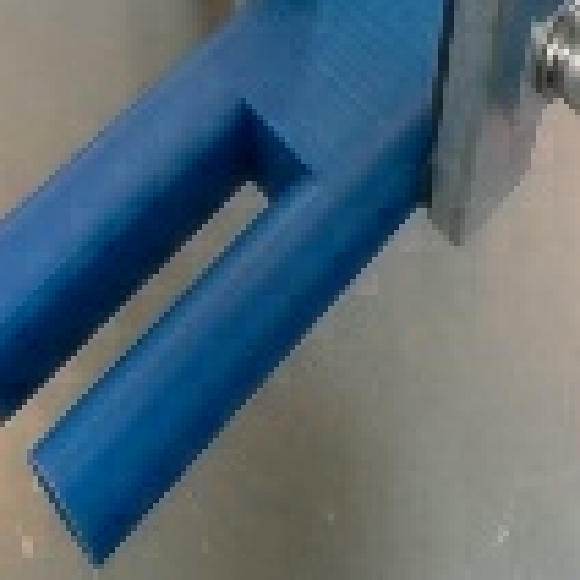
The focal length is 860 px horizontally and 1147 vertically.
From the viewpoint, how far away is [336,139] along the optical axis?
138 millimetres

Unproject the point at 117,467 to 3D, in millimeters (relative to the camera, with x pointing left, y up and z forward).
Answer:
(23, -18, 117)

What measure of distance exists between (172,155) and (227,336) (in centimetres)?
2.6

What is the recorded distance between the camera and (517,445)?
228 mm

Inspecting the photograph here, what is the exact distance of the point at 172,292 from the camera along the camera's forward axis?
0.255m

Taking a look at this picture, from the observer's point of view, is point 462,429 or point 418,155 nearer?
point 418,155

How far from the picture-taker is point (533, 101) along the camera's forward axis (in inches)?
4.99

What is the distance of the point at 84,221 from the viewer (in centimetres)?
13.1

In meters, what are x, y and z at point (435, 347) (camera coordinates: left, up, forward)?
(-0.041, -0.012, 0.243)

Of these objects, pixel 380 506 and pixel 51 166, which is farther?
pixel 51 166

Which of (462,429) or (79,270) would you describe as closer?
(79,270)

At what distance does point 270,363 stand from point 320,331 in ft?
0.389

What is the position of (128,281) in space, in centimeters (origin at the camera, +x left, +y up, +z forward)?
(2.6, 0.1, 13.8)

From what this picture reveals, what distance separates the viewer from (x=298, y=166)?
0.449 ft

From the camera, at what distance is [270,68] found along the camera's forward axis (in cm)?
14.4

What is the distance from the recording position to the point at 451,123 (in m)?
0.127

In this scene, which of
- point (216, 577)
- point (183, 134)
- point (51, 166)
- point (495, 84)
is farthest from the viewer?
point (51, 166)

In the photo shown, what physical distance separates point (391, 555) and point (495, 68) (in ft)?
0.406

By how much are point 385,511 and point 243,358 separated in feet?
0.351

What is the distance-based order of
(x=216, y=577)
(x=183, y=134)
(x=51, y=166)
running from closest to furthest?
(x=183, y=134) < (x=216, y=577) < (x=51, y=166)

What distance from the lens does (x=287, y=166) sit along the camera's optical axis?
139mm

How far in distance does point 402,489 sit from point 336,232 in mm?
105
